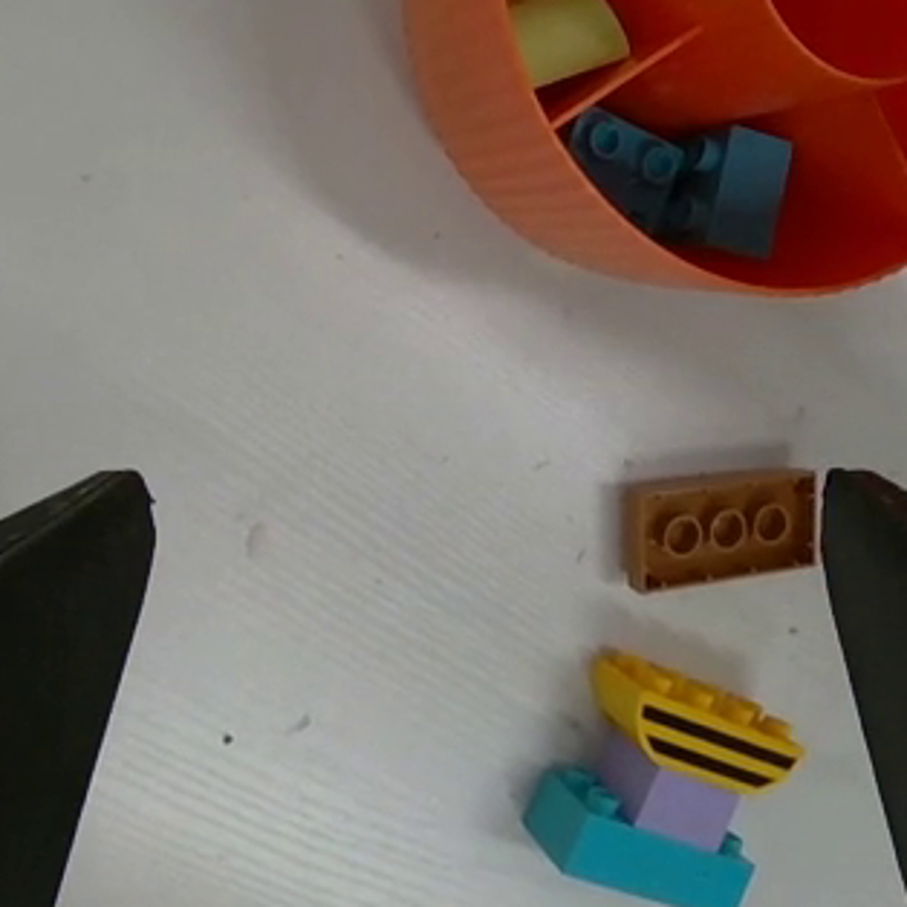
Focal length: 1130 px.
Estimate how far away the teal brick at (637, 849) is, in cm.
34.2
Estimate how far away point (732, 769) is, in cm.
33.8
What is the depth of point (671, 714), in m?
0.33
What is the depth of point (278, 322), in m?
0.31
